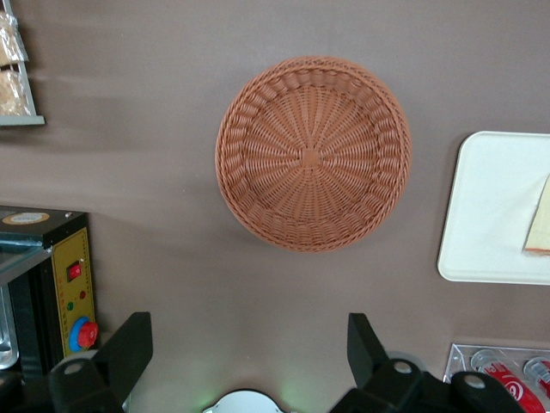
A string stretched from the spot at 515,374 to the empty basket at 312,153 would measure 55.4 centimetres.
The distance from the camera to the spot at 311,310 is 63.3 centimetres.
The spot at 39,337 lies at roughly 50.6 centimetres from the camera.
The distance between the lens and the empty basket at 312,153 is 53.9 centimetres.
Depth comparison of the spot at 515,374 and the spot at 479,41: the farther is the spot at 515,374.
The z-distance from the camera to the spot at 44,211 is 56.4 centimetres.
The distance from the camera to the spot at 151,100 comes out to 52.9 centimetres.
